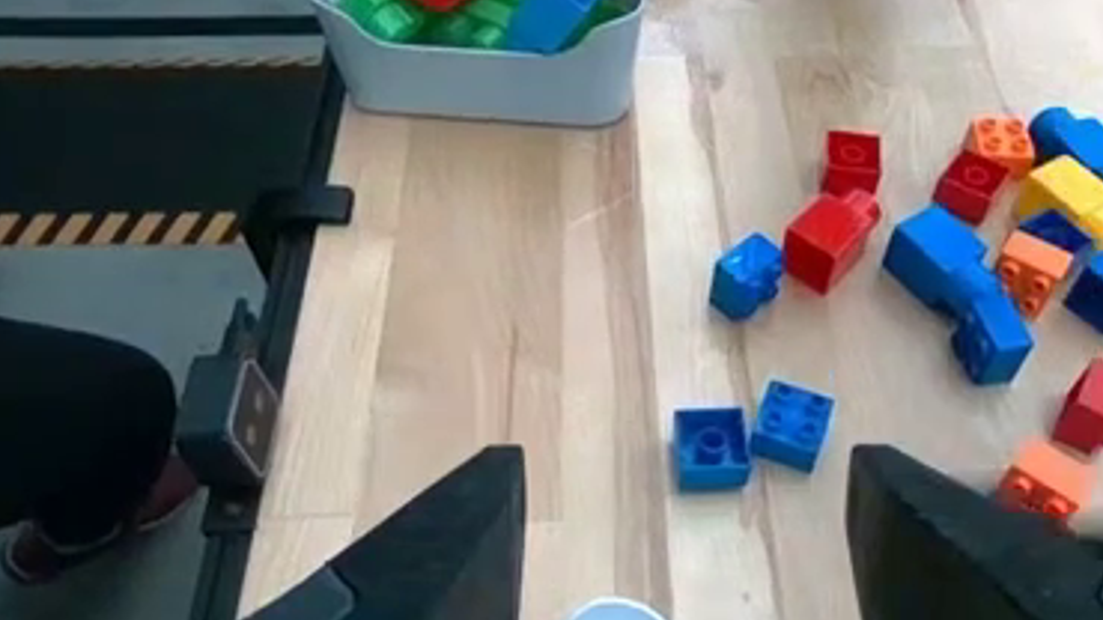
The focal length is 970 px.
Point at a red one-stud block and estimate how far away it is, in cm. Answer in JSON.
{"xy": [824, 236], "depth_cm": 50.2}
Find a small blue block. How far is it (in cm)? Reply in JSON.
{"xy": [791, 415], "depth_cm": 44.8}
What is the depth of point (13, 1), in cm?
216.2
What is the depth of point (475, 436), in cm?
46.4
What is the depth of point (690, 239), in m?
0.543
